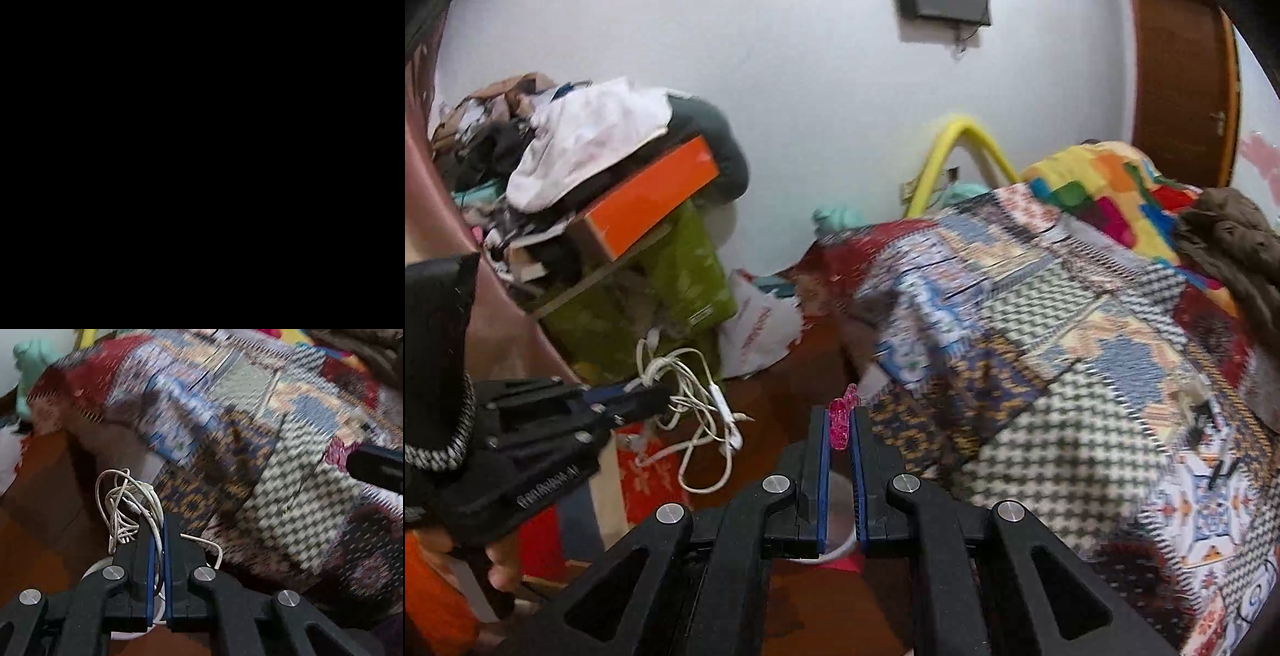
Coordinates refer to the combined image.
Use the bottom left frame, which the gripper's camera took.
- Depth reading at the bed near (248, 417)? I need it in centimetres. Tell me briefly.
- Depth: 47.2cm.
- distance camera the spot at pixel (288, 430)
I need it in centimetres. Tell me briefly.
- About 47.3cm.
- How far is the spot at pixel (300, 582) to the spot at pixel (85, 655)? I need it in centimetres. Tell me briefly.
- About 50.7cm.
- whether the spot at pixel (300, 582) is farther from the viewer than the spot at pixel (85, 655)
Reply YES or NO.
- YES
